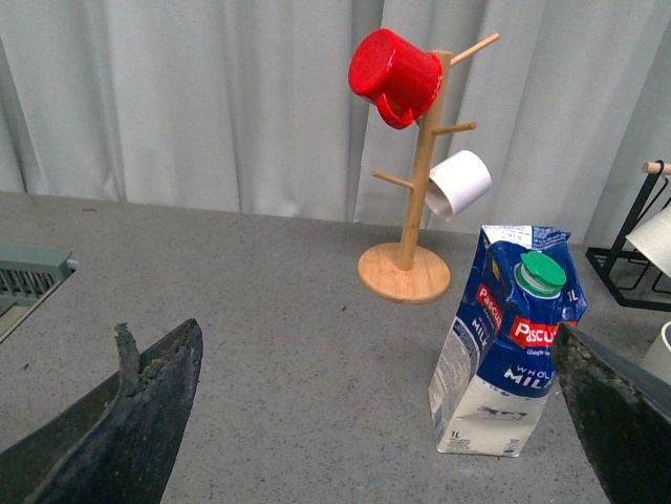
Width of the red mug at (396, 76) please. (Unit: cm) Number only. 6.6
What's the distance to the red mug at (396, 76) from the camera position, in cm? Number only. 39.7
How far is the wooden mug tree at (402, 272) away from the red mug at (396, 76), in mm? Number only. 272
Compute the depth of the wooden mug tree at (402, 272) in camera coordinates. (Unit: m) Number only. 0.586
